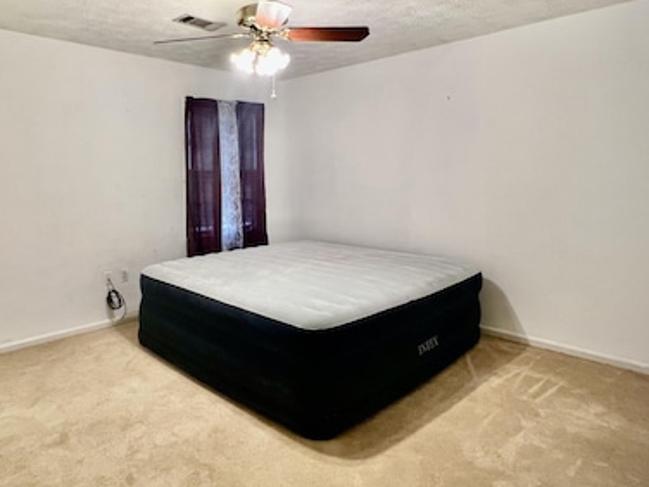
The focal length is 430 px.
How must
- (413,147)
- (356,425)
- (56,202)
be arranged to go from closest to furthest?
(356,425), (56,202), (413,147)

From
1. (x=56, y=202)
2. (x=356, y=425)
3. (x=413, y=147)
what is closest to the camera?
(x=356, y=425)

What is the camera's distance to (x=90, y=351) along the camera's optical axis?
10.5 feet

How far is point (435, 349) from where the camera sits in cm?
310

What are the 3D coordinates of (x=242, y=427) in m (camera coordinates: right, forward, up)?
(-0.48, 2.43, -0.99)

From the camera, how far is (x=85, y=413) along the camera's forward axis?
2403 mm

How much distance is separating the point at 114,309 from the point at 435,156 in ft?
10.7

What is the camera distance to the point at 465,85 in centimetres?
380

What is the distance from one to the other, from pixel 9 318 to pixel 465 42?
4.40 m

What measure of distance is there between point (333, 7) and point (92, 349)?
3147mm

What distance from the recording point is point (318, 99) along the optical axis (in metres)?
4.74

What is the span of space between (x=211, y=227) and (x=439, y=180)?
2313 mm

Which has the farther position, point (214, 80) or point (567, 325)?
point (214, 80)

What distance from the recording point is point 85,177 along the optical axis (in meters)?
3.42

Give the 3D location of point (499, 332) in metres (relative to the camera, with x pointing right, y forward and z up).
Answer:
(1.37, 3.94, -0.69)

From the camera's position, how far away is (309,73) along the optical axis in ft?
15.4

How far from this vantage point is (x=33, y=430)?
221 cm

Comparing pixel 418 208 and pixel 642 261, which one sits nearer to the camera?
pixel 642 261

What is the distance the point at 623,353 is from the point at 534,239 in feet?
3.01

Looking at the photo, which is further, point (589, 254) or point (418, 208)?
point (418, 208)

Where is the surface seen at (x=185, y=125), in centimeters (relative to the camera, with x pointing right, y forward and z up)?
(-146, 411, 124)

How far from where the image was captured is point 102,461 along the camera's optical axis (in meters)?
2.04

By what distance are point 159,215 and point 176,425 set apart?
2276 mm
